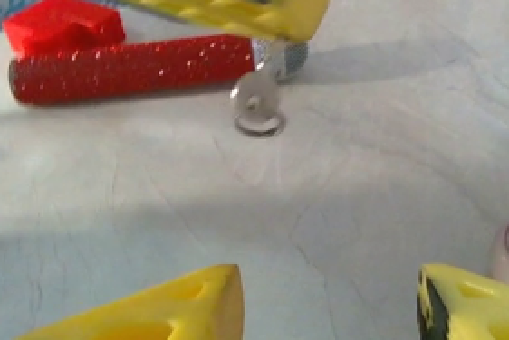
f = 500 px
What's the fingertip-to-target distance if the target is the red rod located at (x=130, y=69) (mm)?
Approx. 347 mm

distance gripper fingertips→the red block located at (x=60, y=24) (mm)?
Approx. 421 mm

